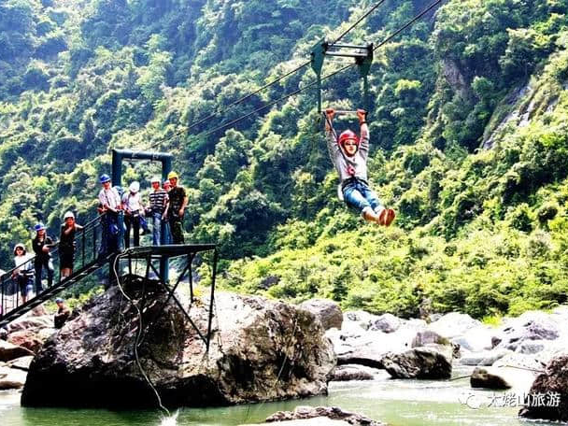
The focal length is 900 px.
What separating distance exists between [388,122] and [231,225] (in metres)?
12.8

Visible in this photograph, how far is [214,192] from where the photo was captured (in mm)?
61954

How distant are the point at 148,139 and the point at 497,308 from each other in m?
48.6

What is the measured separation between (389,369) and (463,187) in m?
29.9

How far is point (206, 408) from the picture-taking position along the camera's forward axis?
14.4m

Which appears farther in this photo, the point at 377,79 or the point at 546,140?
the point at 377,79

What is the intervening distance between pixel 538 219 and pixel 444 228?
8022mm

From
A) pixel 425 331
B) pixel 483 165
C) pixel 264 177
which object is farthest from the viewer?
pixel 264 177

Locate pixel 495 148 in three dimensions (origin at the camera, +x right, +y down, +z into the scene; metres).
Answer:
(11.26, -3.45, 47.66)

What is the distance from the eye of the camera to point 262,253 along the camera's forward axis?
187 feet

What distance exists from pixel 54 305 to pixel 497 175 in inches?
1028

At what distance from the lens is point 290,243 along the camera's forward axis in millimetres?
56064

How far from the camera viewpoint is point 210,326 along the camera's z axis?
15.0 meters

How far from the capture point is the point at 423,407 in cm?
1389

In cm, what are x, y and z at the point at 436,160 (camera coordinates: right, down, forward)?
(875, -303, 5134)

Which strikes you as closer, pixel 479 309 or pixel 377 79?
pixel 479 309

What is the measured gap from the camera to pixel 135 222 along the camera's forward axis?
16.5 m

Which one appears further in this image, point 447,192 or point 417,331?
point 447,192

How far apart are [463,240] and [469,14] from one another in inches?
817

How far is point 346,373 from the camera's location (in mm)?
18770

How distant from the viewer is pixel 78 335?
1540 centimetres

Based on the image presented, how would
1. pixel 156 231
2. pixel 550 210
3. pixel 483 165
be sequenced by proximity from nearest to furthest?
pixel 156 231 < pixel 550 210 < pixel 483 165

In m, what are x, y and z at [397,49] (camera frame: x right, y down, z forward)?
(8.17, -11.80, 64.46)
